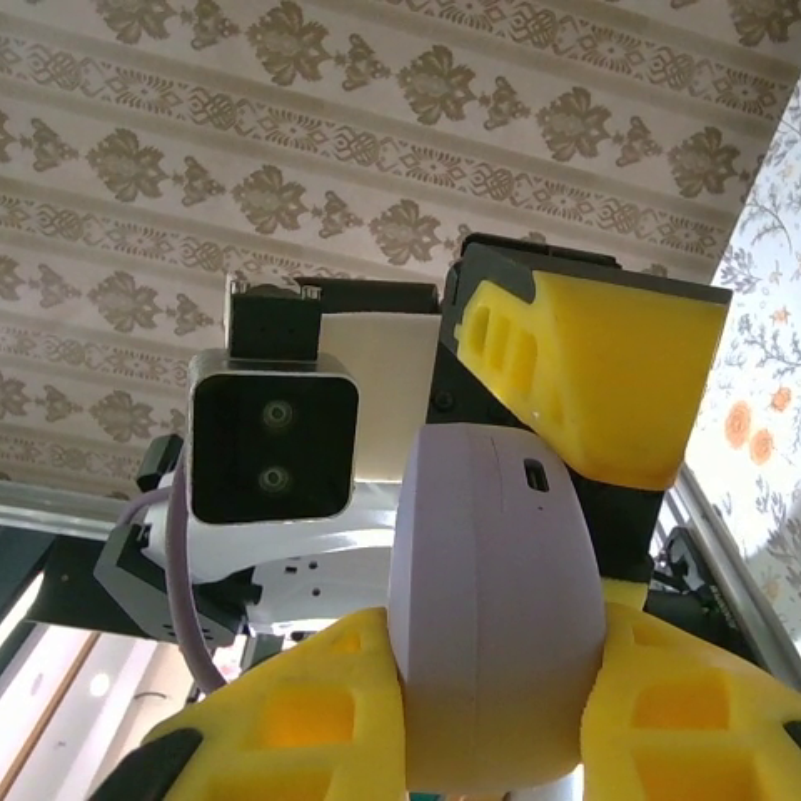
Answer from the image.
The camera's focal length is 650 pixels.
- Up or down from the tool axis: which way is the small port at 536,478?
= up
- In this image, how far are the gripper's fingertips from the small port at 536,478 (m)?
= 0.025
